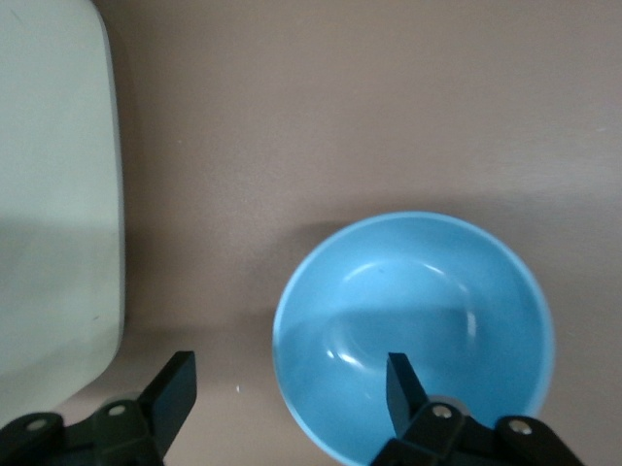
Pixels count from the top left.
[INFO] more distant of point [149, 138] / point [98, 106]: point [149, 138]
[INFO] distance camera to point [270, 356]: 24.2 centimetres
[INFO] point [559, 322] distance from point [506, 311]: 6.2 centimetres
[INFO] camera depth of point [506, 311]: 19.9 centimetres
